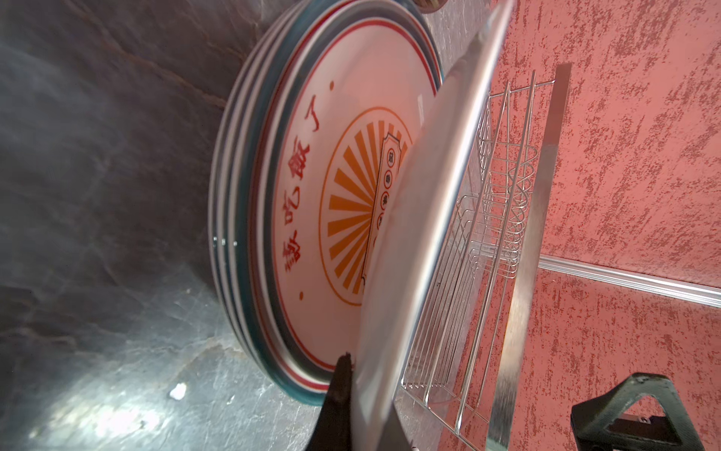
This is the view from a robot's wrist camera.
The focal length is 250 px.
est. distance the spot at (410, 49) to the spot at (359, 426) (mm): 160
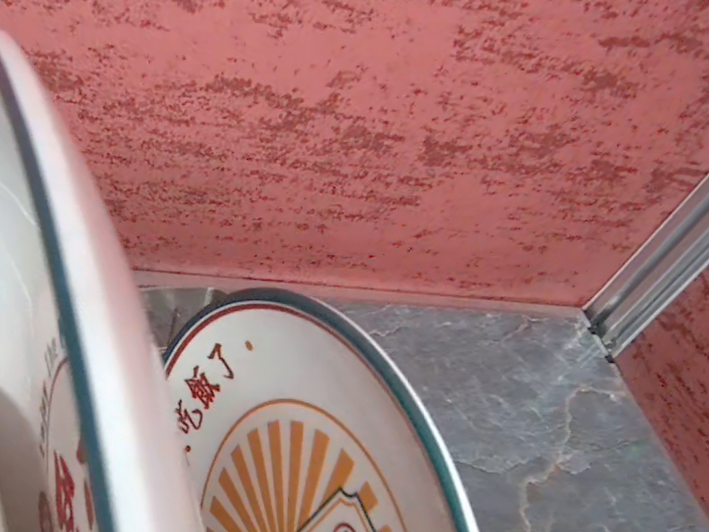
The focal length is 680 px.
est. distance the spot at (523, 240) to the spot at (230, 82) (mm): 289
